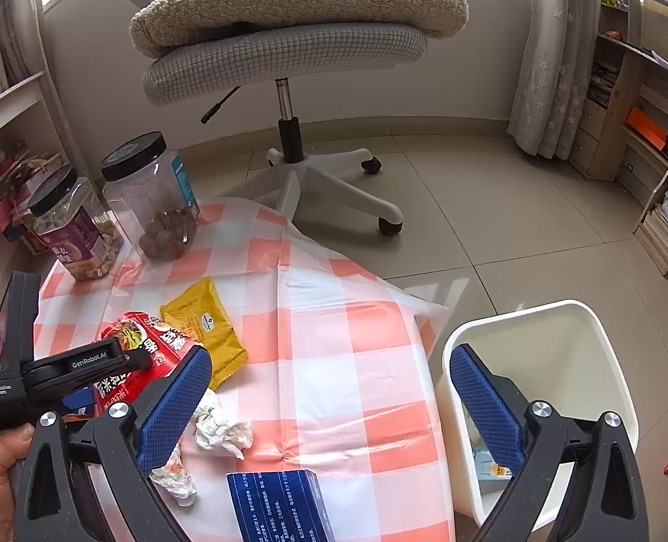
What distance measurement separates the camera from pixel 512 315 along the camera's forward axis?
26.8cm

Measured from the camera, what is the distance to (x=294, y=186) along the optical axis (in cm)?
69.1

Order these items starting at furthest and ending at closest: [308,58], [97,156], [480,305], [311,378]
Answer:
[97,156]
[480,305]
[308,58]
[311,378]

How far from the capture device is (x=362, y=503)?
174mm

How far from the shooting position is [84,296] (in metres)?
0.325

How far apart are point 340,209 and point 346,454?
69.3cm

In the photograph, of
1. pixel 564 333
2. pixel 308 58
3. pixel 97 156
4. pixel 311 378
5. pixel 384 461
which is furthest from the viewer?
pixel 97 156

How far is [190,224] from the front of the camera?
0.373m

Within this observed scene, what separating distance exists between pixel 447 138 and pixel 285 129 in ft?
2.689

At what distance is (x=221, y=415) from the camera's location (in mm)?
198

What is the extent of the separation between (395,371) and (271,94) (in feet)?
3.607

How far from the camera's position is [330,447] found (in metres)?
0.207

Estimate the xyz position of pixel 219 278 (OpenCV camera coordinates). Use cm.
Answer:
(-13.6, 0.9, 32.9)

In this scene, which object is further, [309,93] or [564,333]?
[309,93]

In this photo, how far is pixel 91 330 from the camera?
0.942 ft

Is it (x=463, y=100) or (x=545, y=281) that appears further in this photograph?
(x=463, y=100)

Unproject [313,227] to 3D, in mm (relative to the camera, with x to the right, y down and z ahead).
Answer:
(-55, -117, 771)

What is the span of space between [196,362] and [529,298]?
0.710m

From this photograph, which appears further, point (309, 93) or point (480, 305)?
point (309, 93)

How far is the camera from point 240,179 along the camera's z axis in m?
0.994

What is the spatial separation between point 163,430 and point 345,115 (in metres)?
1.229

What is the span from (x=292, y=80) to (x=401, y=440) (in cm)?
115.0

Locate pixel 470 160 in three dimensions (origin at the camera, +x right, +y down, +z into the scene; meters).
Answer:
(0.532, -0.429, 0.996)
